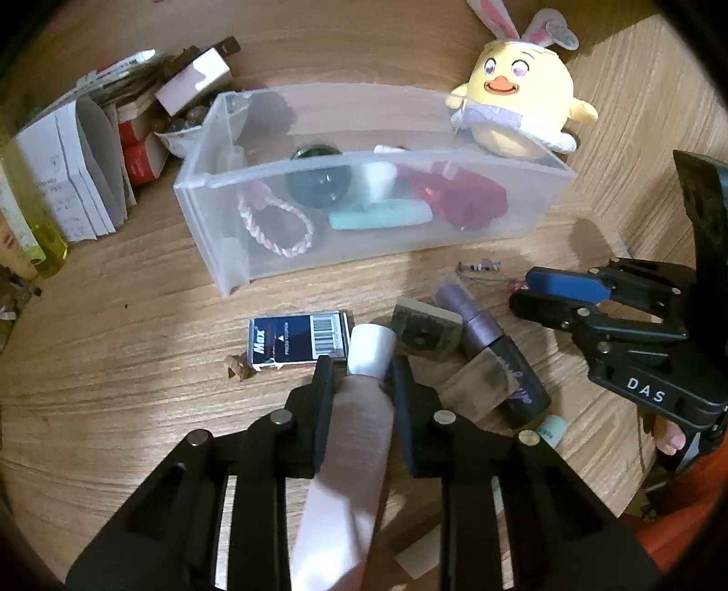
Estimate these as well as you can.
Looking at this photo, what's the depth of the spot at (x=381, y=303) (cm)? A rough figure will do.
16 cm.

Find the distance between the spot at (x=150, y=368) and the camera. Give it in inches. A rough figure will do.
Its depth is about 5 in.

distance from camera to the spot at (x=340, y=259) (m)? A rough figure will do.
About 0.17 m from the camera.

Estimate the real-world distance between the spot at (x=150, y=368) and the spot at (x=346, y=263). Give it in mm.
About 135 mm, straight-line.

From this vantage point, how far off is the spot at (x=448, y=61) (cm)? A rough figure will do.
That's 28 cm.

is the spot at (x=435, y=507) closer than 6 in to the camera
yes

